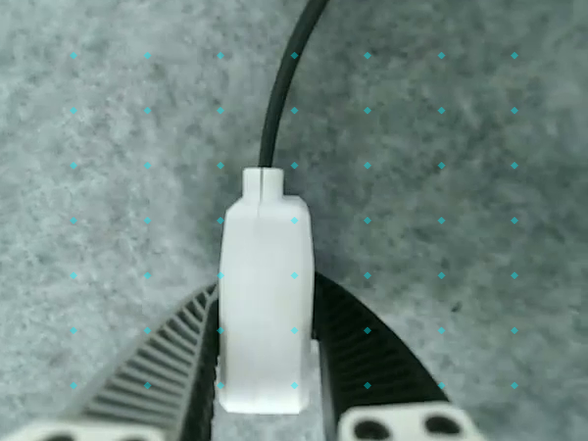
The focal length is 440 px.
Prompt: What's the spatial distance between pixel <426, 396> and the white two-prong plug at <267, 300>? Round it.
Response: About 4cm.

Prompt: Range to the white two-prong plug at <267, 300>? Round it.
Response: About 10cm.

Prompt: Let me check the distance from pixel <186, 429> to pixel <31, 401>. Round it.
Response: About 10cm.

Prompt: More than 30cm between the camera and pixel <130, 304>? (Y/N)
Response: N.

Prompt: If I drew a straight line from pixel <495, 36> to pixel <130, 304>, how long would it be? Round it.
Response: About 12cm.

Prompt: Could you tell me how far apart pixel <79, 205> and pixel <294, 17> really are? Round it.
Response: About 8cm.

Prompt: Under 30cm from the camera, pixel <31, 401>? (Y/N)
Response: Y.

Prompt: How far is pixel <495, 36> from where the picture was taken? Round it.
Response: About 10cm.

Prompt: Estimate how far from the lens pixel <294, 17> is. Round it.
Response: About 10cm.

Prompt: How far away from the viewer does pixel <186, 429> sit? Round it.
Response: About 8cm.

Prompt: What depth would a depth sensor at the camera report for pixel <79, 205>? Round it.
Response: About 12cm.

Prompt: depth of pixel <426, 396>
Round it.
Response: About 8cm.

